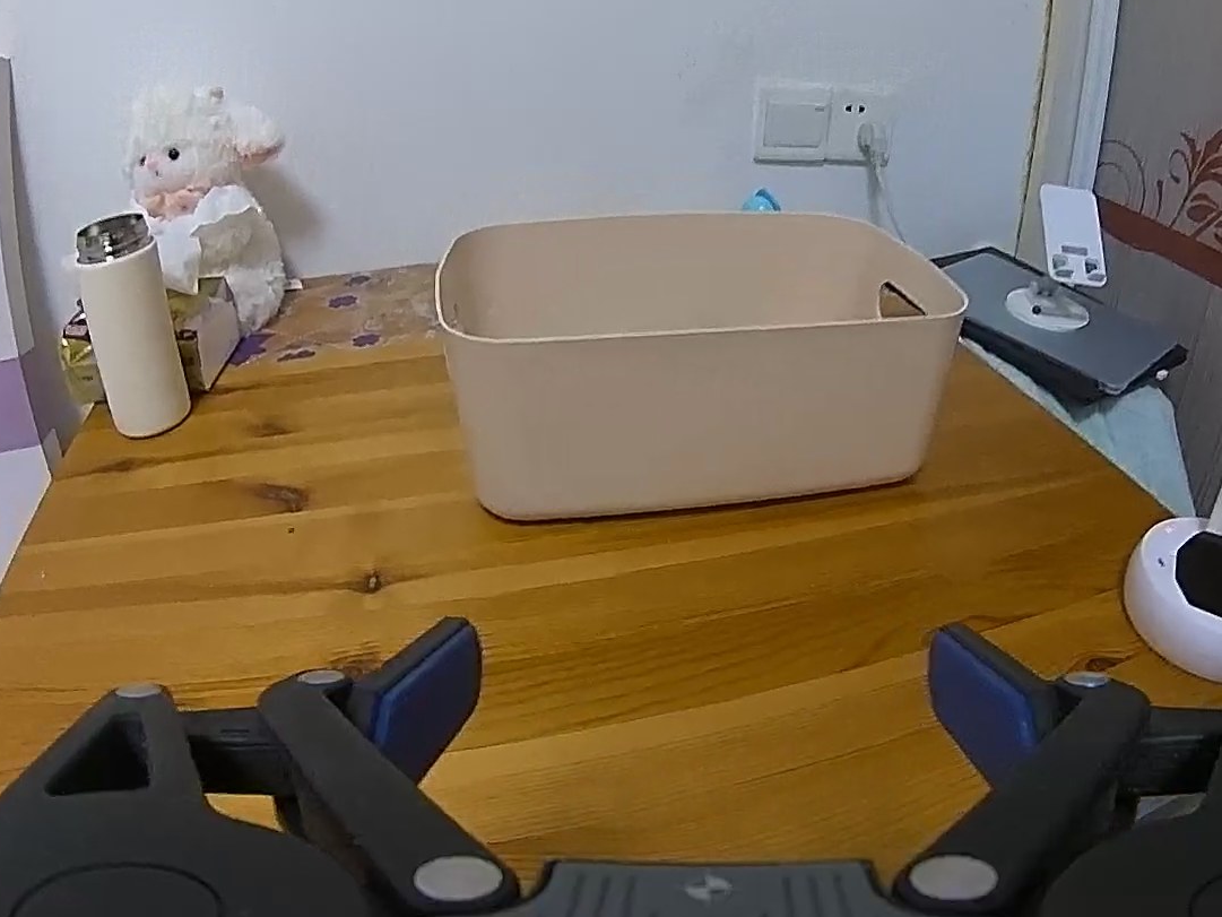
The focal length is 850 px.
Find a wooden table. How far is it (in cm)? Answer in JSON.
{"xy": [253, 551], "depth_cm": 42.6}
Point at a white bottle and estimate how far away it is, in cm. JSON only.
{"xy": [133, 330], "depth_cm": 48.3}
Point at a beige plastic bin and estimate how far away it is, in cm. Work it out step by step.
Pixel: (700, 382)
Opposite edges: (450, 379), (958, 340)
Span in the image = √((958 - 450)² + (379 - 340)²) = 509 px
Real span ≈ 27.3 cm
Distance = focal length × real span / span in the image = 850 × 27.3 / 509 = 45.6 cm
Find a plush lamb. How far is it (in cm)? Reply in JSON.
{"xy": [205, 190], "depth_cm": 61.8}
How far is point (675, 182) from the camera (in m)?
0.891
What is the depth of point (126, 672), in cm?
33.5
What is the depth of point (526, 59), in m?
0.769
